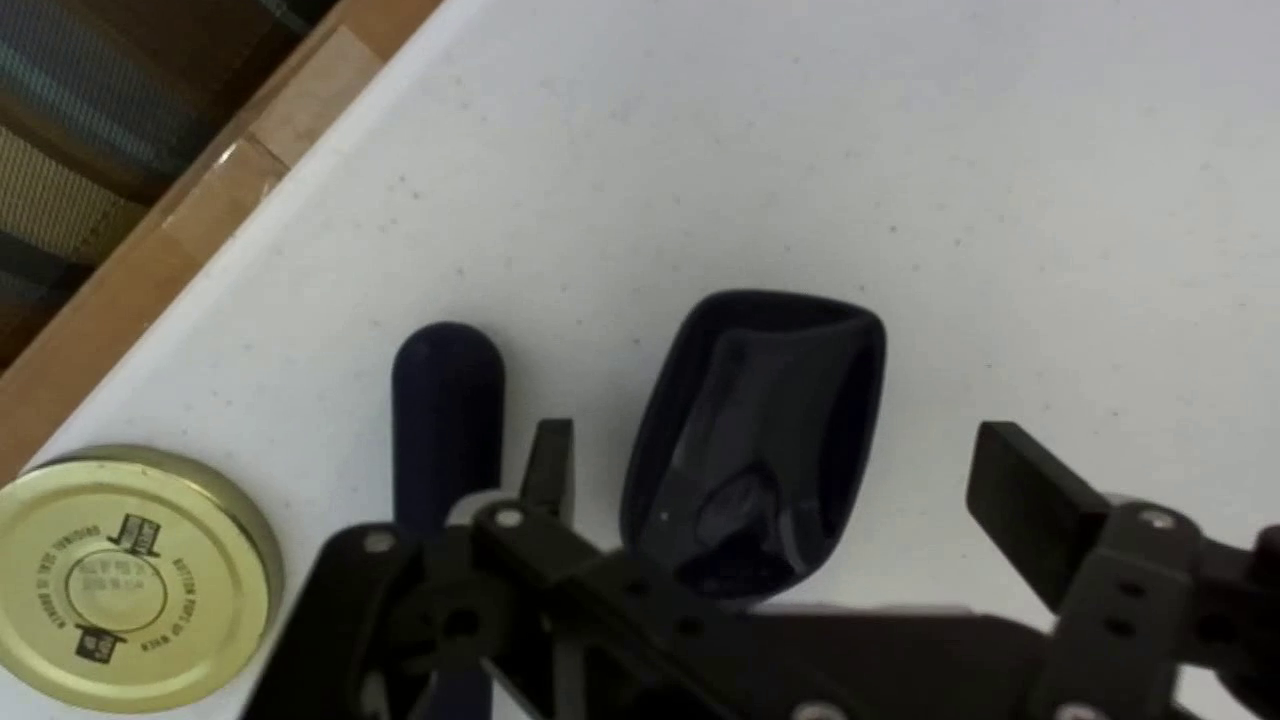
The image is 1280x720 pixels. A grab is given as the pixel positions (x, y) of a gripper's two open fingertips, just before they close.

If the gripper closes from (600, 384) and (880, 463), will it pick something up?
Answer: Yes

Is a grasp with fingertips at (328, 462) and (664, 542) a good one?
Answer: No

